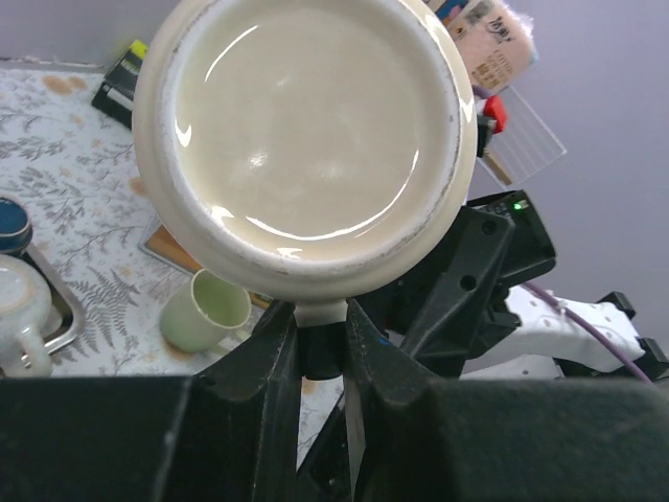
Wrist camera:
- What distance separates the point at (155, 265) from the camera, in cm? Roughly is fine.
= 58
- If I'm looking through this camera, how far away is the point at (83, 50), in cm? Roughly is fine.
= 69
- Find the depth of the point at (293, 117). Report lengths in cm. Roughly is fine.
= 10
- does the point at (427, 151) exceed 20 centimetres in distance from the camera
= no
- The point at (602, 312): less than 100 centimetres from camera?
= yes
